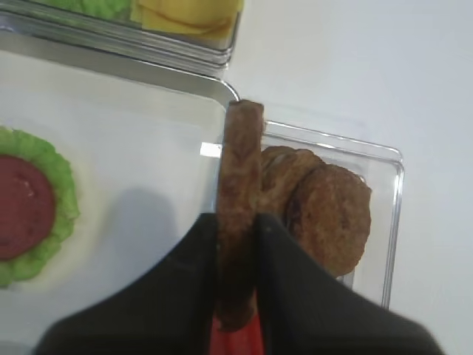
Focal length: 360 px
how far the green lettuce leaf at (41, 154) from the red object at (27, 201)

Roughly 1.4 in in a straight line.

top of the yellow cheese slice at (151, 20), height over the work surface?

It reaches 1.9 in.

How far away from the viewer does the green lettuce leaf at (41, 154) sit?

Roughly 10.8 in from the viewpoint.

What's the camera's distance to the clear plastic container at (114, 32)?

The depth is 10.7 in.

